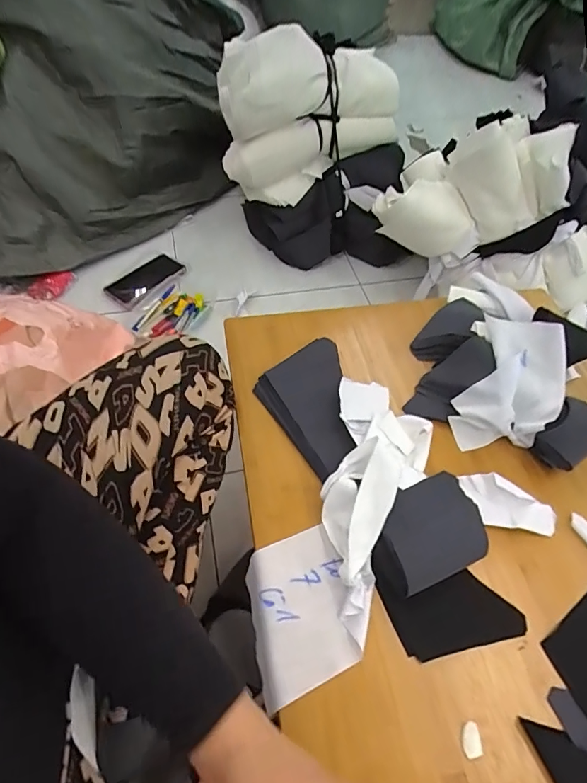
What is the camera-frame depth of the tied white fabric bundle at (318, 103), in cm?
86.4
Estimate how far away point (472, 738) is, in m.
0.332
